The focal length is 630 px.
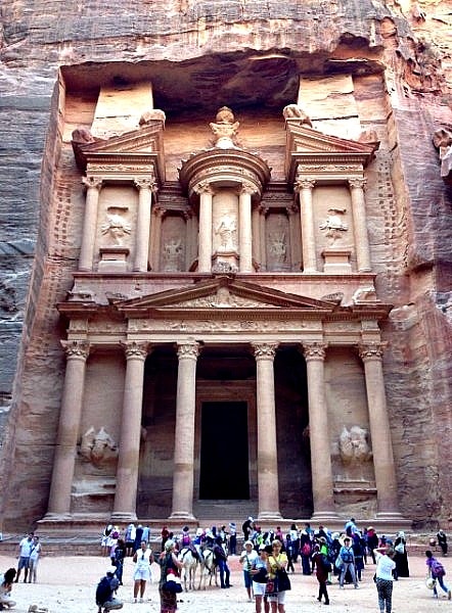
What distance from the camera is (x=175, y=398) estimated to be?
81.0 ft

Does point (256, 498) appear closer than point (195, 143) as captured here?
Yes

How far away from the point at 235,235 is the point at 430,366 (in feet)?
31.0

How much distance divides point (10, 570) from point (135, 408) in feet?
37.9

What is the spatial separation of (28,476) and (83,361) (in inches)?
170

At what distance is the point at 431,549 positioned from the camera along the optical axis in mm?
17734

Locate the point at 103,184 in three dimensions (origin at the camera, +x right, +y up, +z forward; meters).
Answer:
(-5.21, 5.21, 26.91)

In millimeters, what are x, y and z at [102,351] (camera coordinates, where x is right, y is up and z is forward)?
(-4539, -1676, 23250)

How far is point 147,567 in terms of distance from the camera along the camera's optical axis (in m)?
11.4

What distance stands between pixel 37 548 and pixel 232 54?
74.7ft

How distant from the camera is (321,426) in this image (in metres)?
21.3

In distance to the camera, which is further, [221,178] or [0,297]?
[221,178]

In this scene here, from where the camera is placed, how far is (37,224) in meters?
23.0

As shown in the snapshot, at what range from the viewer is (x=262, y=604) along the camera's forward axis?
10.5 meters

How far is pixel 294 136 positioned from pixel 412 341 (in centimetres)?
1051

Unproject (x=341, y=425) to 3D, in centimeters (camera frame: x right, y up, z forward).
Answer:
(404, -419, 2219)

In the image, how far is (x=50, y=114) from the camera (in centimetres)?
2603

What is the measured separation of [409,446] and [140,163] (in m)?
15.7

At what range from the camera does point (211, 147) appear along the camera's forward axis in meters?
28.7

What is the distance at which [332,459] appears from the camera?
21.6m
